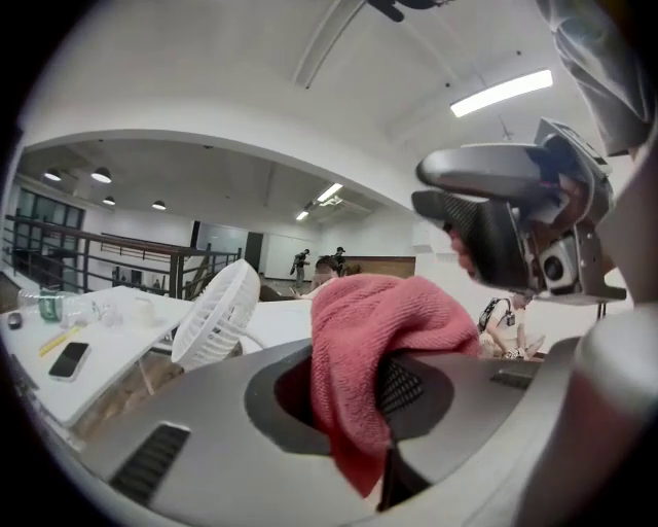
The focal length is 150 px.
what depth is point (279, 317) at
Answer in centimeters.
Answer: 68.7 cm
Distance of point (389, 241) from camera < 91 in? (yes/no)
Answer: no
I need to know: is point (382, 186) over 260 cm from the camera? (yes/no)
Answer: no
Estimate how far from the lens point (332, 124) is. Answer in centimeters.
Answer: 163.6 cm
